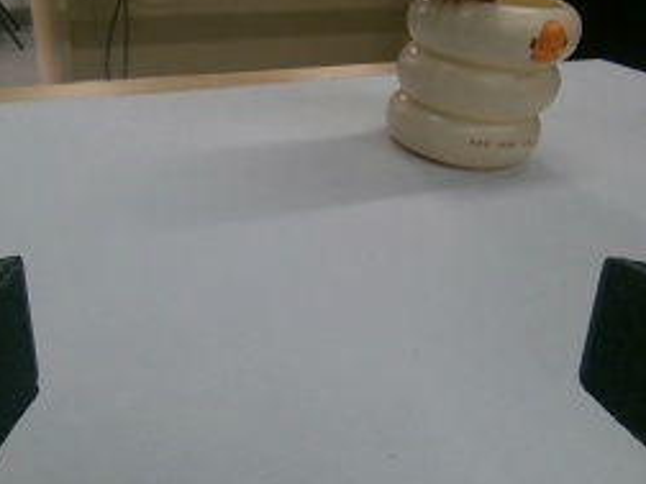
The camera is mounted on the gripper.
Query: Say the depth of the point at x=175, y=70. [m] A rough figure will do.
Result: 1.63 meters.
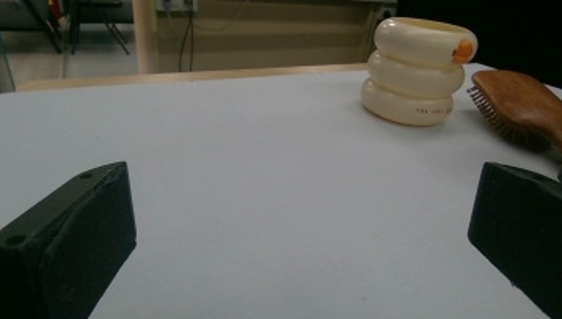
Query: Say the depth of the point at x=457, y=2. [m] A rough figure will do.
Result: 1.38 meters.
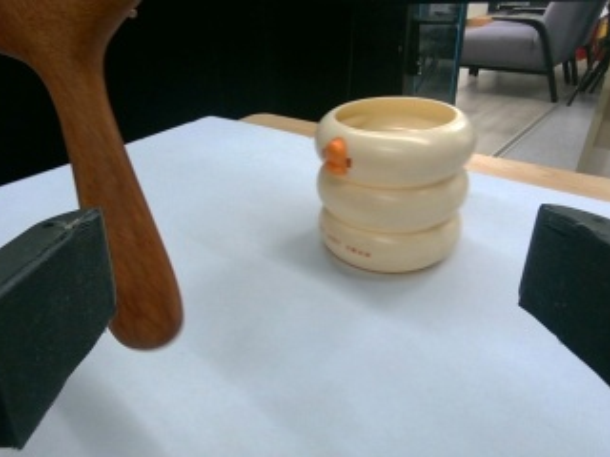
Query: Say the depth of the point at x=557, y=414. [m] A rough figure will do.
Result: 0.20 meters.
